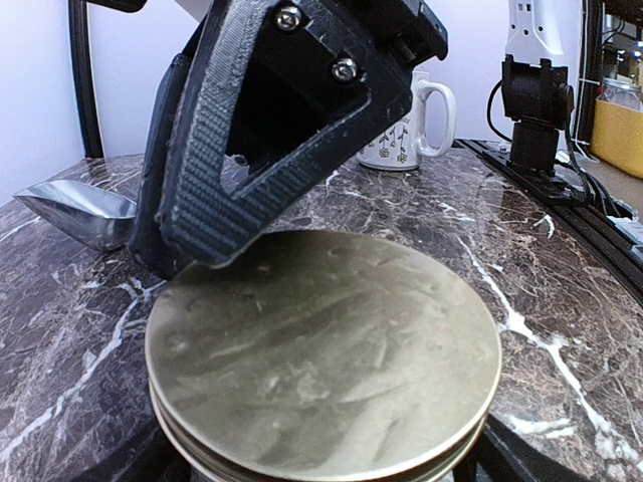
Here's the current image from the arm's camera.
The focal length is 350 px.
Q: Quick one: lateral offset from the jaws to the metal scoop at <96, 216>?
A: left: 15.4 centimetres
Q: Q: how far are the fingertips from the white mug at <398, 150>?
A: 34.3 centimetres
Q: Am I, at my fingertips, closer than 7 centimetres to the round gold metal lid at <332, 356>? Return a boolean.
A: true
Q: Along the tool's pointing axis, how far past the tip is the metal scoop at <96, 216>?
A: 13.5 centimetres
